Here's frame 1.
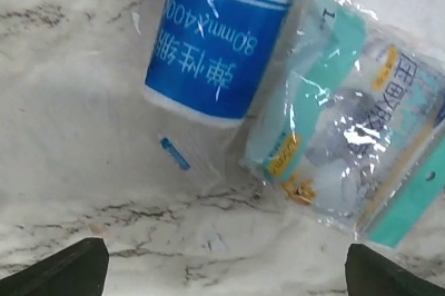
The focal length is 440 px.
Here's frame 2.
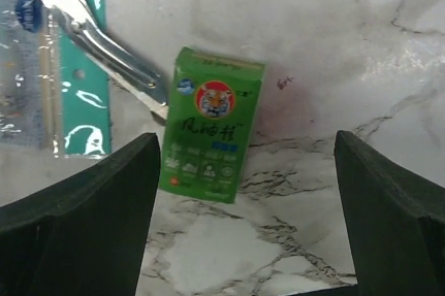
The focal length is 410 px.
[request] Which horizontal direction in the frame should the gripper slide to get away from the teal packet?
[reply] right
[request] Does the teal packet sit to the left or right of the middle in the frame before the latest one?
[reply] right
